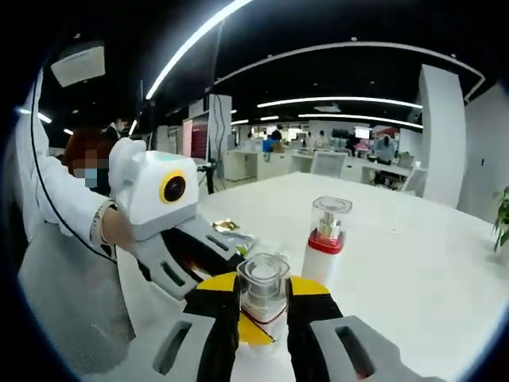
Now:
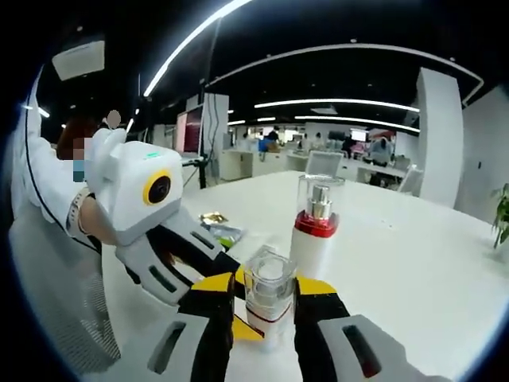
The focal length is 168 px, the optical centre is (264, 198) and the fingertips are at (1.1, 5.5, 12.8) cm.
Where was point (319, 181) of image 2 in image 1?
[330, 209]
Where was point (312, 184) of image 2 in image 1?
[323, 210]
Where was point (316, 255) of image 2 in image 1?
[326, 269]
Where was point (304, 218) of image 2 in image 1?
[316, 237]
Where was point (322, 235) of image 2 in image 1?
[331, 252]
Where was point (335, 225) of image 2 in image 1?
[342, 243]
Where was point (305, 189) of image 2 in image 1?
[318, 212]
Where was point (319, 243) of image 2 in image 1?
[328, 259]
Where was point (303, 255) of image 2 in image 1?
[314, 270]
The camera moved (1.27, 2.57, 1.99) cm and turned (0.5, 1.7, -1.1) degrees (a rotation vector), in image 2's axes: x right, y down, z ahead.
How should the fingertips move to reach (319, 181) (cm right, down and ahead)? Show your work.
Same point in image 1: (330, 209)
Lens distortion: small
Corrected for the turn = (330, 209) rotated by (-0.5, -1.7, 1.1) degrees = (324, 212)
Shift in y = 212 - 181 = 31 px
Pixels from centre = 212 - 198 = 14 px
Depth = (focal length * move down - pixels from centre * move ahead) / shift = (168 * 2.57 - 14 * 1.99) / 31 = (431.76 - 27.86) / 31 = 403.9 / 31 = 13.0 cm
Right of the camera: about 4.4 cm
Down from the camera: about -1.4 cm
From the fingertips = (right, down, depth) - fingertips = (4.4, -1.4, 13.0) - (1.1, 5.5, 12.8) = (3.3, -6.9, 0.2) cm
Between the fingers? no
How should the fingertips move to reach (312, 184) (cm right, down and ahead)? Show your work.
Same point in image 1: (323, 210)
Lens distortion: small
Corrected for the turn = (323, 210) rotated by (-0.5, -1.7, 1.1) degrees = (317, 212)
Shift in y = 212 - 184 = 28 px
Pixels from centre = 212 - 198 = 14 px
Depth = (focal length * move down - pixels from centre * move ahead) / shift = (168 * 2.57 - 14 * 1.99) / 28 = (431.76 - 27.86) / 28 = 403.9 / 28 = 14.4 cm
Right of the camera = (x - centre x) * depth / focal length = (312 - 264) * 14.4 / 168 = 4.1 cm
Down from the camera = (y - centre y) * depth / focal length = (184 - 198) * 14.4 / 168 = -1.2 cm
From the fingertips = (right, down, depth) - fingertips = (4.1, -1.2, 14.4) - (1.1, 5.5, 12.8) = (3.0, -6.7, 1.6) cm
Between the fingers? no
